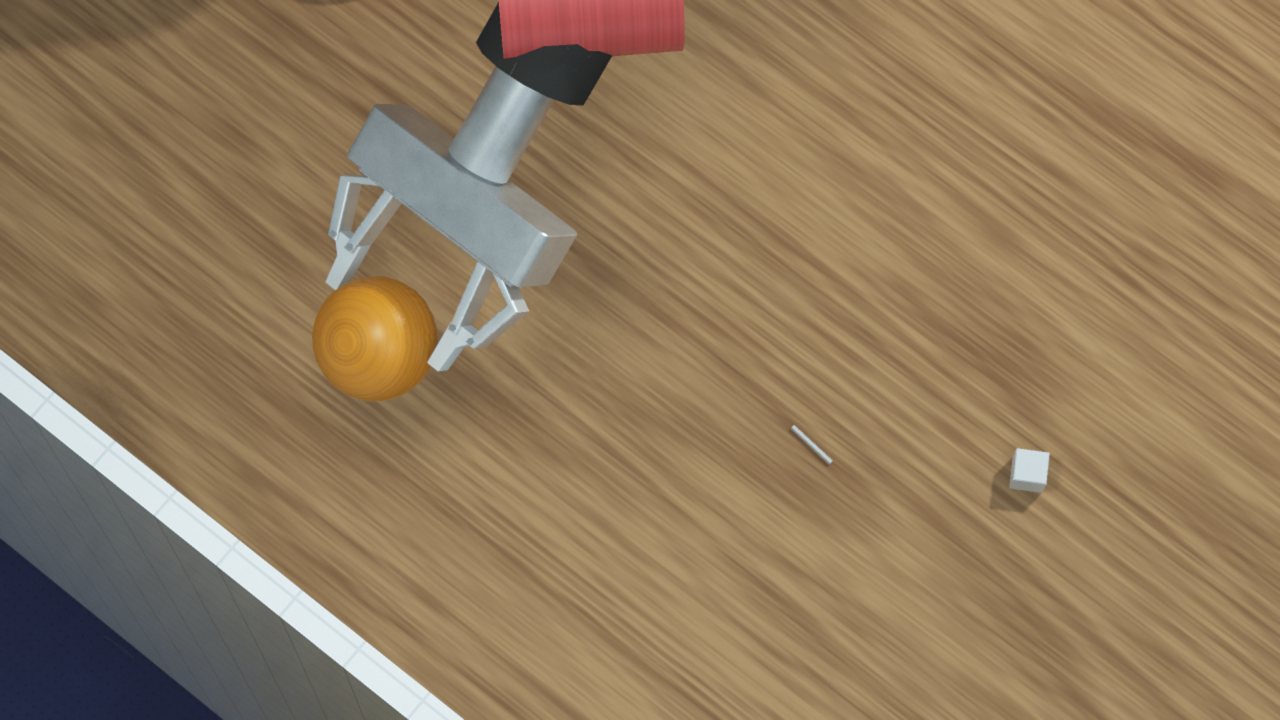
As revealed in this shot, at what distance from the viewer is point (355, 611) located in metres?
2.100

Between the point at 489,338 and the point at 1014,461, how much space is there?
42.5 cm

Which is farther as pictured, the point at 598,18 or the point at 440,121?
the point at 440,121

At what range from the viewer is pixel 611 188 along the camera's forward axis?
219.8 cm

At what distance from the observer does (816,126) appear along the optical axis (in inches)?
87.16

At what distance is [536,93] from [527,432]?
353 mm

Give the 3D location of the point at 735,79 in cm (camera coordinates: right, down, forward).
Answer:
(7.0, -20.5, 222.5)

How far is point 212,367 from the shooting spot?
7.066 ft

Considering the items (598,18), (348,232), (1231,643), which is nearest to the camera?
(598,18)

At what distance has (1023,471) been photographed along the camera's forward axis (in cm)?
211.0

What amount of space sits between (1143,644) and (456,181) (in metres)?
0.593

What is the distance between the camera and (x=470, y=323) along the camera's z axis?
1910 mm

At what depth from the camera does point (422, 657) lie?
2090 millimetres

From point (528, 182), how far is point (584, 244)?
0.062 m

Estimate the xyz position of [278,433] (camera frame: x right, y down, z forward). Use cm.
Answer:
(-25.4, 5.2, 213.9)

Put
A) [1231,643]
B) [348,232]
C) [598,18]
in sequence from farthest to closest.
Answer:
[1231,643], [348,232], [598,18]

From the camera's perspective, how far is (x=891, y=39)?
2236mm

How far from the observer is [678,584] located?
6.914ft

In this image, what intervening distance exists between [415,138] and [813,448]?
0.411 meters

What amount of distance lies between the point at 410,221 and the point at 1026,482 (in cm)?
47.6

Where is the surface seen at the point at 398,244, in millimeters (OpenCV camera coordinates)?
(-173, -83, 2183)

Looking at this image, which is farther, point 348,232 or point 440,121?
point 440,121
